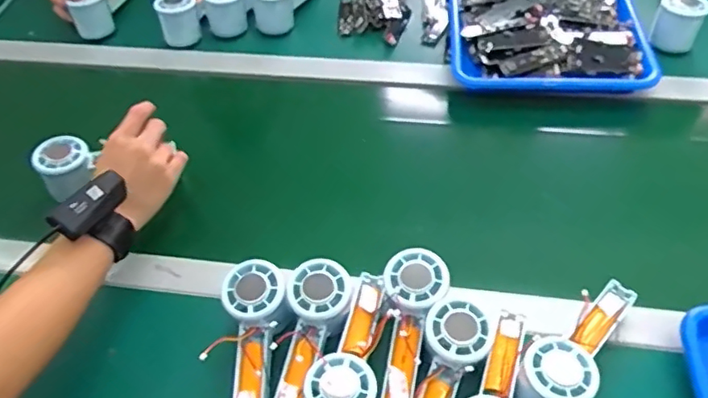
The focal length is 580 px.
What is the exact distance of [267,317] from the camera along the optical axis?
0.501m

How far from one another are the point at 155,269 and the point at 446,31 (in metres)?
0.515

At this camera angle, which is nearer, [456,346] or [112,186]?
[456,346]

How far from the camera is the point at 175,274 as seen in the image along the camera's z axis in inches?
23.49

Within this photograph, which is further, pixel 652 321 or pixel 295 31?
pixel 295 31

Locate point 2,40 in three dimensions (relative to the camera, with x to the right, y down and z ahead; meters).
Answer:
(-0.559, -0.252, 0.910)

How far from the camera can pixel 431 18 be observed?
0.868 metres

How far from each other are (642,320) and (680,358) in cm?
5.8

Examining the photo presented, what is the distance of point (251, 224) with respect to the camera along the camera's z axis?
5.127 feet

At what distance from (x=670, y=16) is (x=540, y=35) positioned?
6.91 inches

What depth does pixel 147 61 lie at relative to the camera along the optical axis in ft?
2.774

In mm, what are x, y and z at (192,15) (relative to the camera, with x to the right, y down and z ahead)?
(-232, -264, 829)

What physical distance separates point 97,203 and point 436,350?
0.327 m

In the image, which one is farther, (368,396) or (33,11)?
(33,11)

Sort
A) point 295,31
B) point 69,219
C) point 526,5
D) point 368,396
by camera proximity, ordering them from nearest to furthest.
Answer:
point 368,396
point 69,219
point 526,5
point 295,31

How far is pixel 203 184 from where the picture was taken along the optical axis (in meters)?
1.451

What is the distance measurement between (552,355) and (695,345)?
0.139 metres

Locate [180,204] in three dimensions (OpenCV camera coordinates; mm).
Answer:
(-436, 13, 1441)

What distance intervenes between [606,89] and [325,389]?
52.2 cm

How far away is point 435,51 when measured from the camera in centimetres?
81.8

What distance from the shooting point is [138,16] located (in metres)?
0.950

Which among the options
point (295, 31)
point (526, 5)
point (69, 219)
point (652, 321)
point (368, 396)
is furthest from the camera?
point (295, 31)

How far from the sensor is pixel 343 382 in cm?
46.5
